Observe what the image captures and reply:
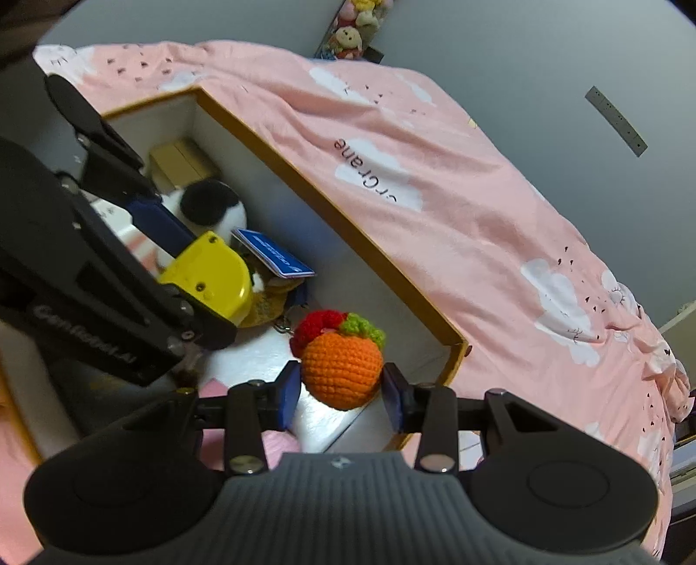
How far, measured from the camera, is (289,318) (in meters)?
0.26

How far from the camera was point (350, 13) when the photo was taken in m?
1.35

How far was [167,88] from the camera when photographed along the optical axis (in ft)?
0.96

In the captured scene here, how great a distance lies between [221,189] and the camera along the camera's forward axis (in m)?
0.20

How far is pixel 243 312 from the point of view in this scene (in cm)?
16.1

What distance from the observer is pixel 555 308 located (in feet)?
1.41

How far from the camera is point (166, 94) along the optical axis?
7.95 inches

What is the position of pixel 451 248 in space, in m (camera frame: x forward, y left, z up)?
(0.368, -0.128, 0.049)

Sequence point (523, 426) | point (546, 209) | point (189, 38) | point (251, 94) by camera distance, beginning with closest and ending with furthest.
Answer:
point (523, 426), point (251, 94), point (546, 209), point (189, 38)

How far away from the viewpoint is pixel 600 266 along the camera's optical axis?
0.74 meters

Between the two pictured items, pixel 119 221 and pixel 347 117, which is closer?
pixel 119 221

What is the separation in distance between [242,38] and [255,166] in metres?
1.59

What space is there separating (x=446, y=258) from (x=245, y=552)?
1.180 feet

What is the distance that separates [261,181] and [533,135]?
169.0 cm

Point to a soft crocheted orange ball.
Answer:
[341,370]

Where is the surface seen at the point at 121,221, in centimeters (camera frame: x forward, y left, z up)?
(22.4, 18.6, 5.8)

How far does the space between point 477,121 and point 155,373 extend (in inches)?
73.35

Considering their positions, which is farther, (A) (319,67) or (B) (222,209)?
(A) (319,67)
